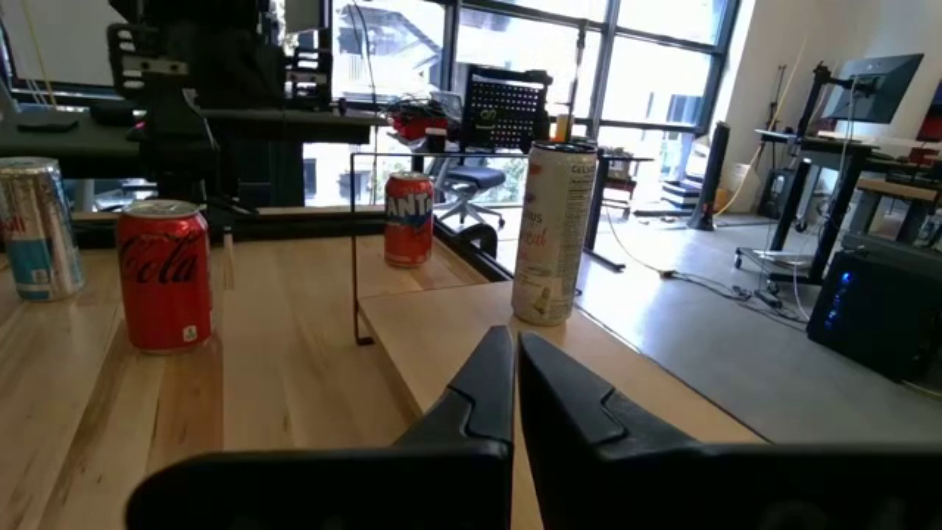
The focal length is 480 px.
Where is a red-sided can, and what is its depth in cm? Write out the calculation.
Location: (162, 225)
Endpoints: (160, 201), (169, 351)
Size in pixels = √((169 - 160)² + (351 - 201)²) = 150 px
Physical size ≈ 12.7 cm
Distance from the camera = focal length × physical size / size in pixels = 480 × 12.7 / 150 = 40.6 cm
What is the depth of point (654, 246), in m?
3.83
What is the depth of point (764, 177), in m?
5.00
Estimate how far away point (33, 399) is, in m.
0.34
